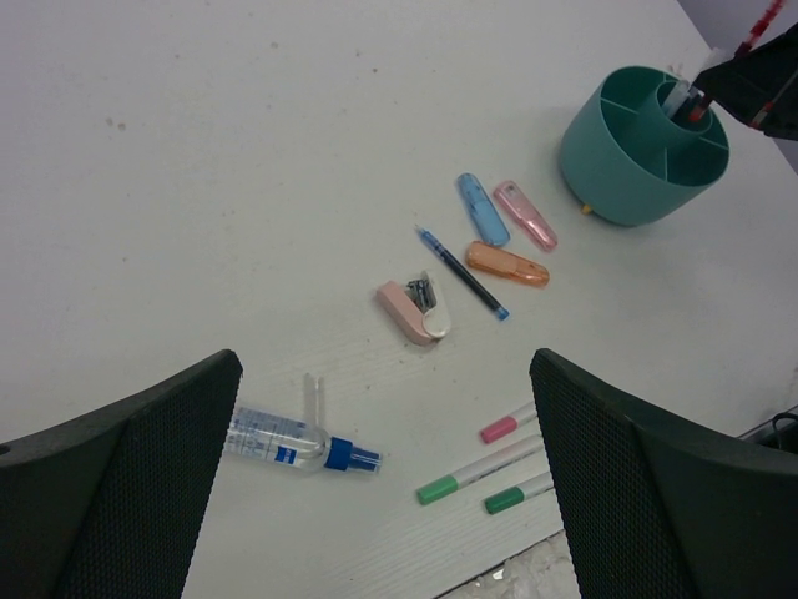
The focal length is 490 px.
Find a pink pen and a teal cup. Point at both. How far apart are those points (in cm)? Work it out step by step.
Pink pen: at (511, 199), depth ≈ 49.6 cm
Teal cup: at (636, 162), depth ≈ 48.4 cm
Offset across the image ≈ 12.8 cm
Depth offset = 49.6 - 48.4 = 1.2 cm
Distance = sqrt(offset across the image^2 + depth offset^2) = sqrt(12.8^2 + 1.2^2) = 12.9 cm
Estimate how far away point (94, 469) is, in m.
0.082
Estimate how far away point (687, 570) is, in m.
0.074
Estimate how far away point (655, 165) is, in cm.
46.7
